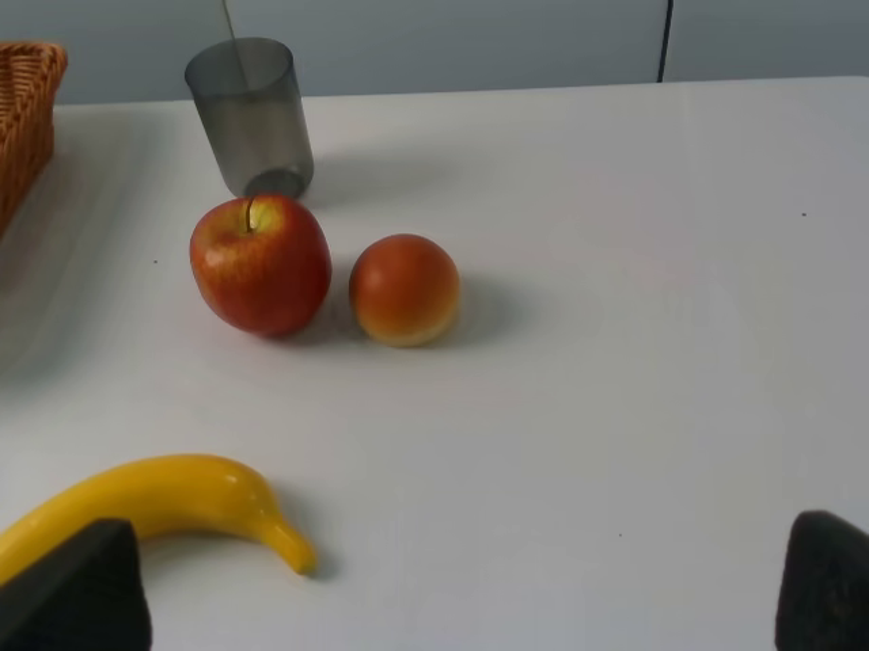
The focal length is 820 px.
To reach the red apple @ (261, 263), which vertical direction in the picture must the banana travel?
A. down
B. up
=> B
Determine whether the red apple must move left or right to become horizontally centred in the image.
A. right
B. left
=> A
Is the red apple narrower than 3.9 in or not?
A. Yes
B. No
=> A
